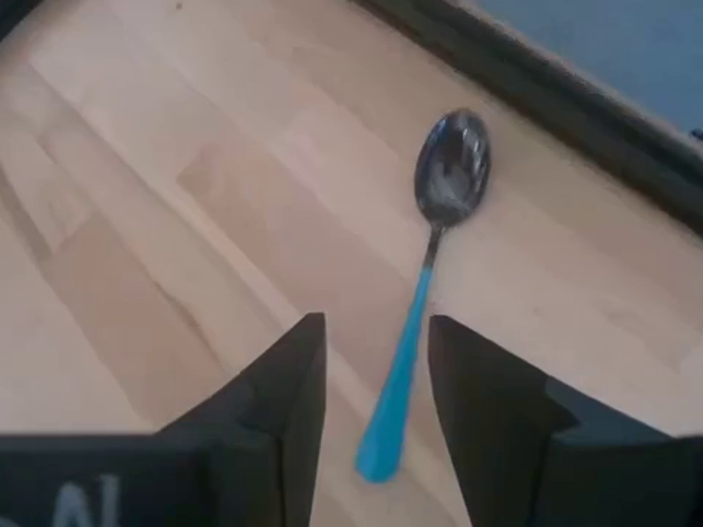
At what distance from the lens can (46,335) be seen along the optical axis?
0.260 metres

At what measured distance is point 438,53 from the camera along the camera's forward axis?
254 mm

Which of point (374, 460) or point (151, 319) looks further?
point (151, 319)

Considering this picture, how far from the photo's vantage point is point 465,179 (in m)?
0.220

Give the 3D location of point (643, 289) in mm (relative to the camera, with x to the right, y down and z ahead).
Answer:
(125, 11, 204)

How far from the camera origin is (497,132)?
23.7cm

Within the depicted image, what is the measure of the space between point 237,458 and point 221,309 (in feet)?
0.678

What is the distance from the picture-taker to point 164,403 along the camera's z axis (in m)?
0.235

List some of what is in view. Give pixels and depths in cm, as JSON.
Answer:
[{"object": "spoon", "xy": [428, 278], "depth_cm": 22.3}]

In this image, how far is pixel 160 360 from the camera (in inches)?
9.51

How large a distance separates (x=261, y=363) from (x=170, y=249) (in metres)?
0.202

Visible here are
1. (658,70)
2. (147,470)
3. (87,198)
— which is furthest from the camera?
(87,198)

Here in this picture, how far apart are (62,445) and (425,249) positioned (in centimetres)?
20.4

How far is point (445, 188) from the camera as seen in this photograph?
221 mm

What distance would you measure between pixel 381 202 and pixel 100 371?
17.4 cm

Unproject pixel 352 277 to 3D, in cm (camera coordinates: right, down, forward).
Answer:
(0.0, 0.7, 23.2)

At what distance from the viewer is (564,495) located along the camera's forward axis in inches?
2.10

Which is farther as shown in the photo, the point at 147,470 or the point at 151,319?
the point at 151,319
